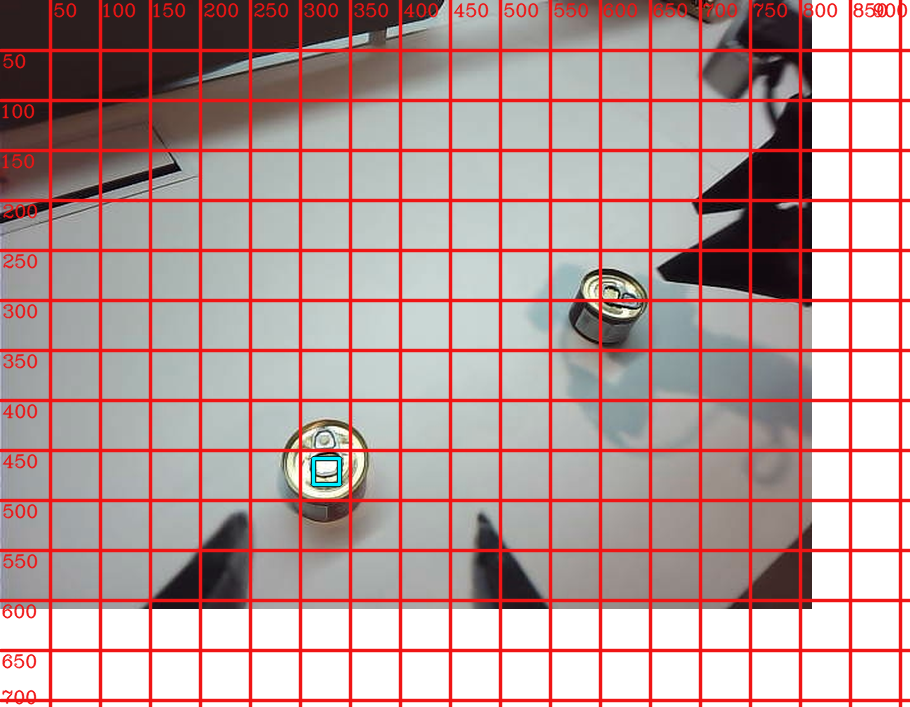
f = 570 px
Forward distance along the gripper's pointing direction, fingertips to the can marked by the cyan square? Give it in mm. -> Still 196 mm.
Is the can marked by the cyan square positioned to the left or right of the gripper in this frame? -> Confirmed: left.
